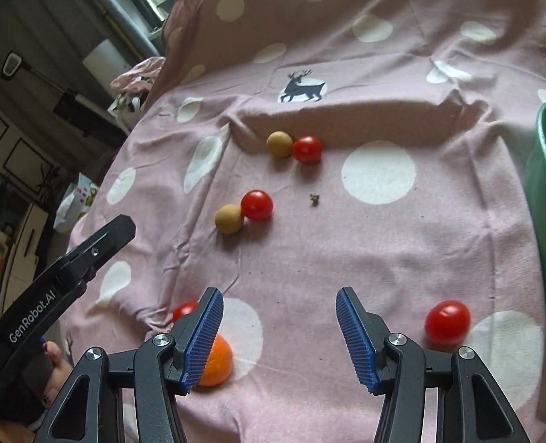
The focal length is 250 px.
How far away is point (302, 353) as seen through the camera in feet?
0.50

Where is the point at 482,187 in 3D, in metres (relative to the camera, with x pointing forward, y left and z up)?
(0.137, -0.159, 0.027)

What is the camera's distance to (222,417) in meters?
0.12

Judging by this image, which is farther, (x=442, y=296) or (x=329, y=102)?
(x=329, y=102)

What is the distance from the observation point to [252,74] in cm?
37.1

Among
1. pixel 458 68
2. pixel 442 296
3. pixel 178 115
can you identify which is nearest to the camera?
pixel 442 296

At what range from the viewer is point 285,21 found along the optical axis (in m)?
0.37

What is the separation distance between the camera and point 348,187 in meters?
0.20

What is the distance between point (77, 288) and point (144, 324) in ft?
0.35

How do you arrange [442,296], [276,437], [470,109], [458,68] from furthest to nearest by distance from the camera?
[458,68]
[470,109]
[442,296]
[276,437]

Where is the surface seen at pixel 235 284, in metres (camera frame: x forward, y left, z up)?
(0.199, 0.031, -0.052)

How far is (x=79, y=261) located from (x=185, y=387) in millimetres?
83

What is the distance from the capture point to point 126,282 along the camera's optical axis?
247 mm

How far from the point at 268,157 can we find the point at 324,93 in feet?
0.39

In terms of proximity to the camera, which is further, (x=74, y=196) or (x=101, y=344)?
(x=74, y=196)

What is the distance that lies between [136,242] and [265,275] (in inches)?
7.15

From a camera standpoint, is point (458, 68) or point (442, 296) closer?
point (442, 296)

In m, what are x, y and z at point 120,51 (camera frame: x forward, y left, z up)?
(0.743, 0.683, 0.753)

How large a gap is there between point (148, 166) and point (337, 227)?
304mm

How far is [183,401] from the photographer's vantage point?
13.1cm

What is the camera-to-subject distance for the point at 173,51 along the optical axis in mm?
455

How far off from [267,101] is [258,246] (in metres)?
0.18

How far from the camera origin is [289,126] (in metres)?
0.24
